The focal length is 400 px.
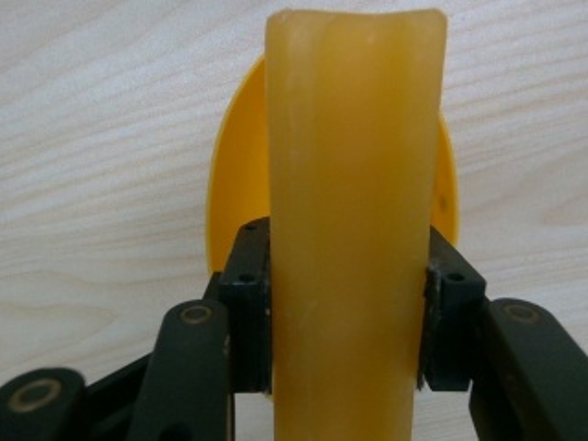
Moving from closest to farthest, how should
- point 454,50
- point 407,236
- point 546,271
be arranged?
point 407,236 < point 454,50 < point 546,271

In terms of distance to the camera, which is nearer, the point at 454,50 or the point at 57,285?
the point at 454,50

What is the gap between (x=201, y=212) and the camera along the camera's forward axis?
17.9 cm

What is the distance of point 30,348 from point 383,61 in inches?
8.37

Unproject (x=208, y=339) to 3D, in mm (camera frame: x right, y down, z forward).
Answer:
(-14, 19, 64)

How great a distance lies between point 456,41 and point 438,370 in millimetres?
139

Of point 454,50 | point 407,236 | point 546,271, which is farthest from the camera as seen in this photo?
point 546,271

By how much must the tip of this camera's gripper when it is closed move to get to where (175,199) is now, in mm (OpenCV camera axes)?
(-64, -17, 65)

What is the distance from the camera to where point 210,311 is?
0.07m

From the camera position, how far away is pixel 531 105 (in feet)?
0.55

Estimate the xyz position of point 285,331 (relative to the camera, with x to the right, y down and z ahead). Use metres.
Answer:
(-0.002, 0.022, 0.078)

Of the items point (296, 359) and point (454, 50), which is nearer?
point (296, 359)

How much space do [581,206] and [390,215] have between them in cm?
15.6

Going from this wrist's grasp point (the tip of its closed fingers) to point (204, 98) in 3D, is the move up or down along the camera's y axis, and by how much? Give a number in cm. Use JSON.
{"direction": "up", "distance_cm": 5.9}

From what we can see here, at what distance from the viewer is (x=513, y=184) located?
0.574 ft

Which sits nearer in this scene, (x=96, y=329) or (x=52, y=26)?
(x=52, y=26)

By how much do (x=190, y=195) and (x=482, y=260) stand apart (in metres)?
0.14

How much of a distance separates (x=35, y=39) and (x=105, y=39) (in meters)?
0.03

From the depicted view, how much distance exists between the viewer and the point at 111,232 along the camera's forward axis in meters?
0.18

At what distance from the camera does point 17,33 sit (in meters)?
0.16

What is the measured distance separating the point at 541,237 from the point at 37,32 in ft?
0.77

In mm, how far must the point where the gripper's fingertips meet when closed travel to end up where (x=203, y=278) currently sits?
92

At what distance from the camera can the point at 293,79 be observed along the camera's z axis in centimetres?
6.4

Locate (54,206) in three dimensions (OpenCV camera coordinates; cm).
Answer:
(-10.7, -0.6, 17.9)

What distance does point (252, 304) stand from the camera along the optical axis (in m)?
0.07

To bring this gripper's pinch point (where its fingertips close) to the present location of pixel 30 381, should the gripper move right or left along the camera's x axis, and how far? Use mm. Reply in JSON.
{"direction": "left", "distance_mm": 49}

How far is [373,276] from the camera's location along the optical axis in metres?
0.07
